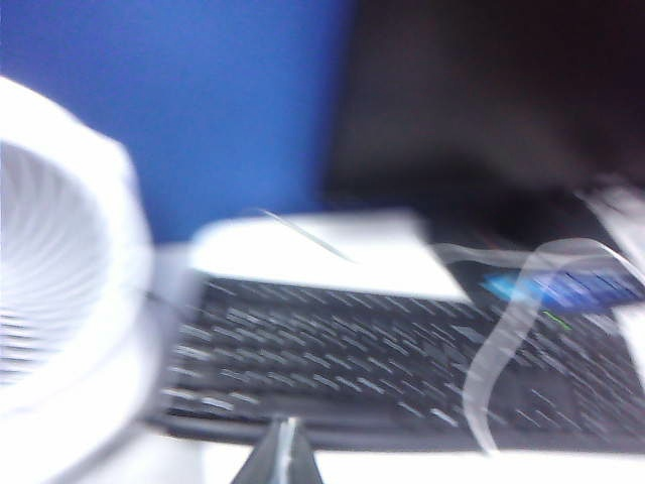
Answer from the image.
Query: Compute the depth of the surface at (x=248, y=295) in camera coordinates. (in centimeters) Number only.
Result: 42.2
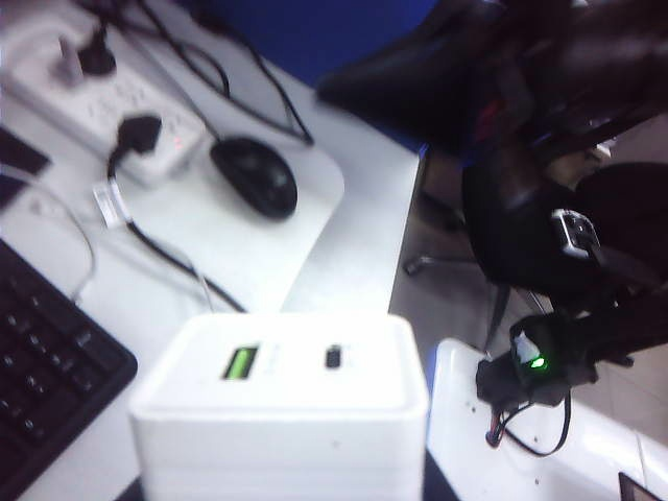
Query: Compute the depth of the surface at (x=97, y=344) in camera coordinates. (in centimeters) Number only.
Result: 34.3
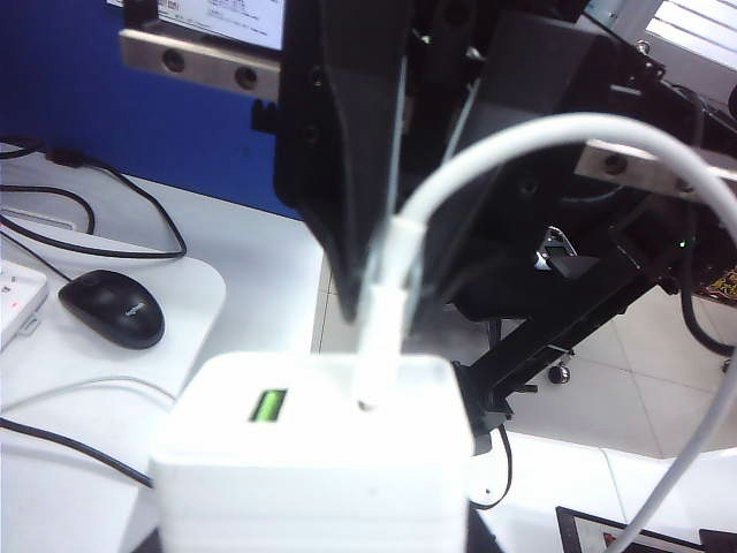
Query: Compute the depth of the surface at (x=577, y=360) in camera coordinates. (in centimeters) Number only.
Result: 192.1
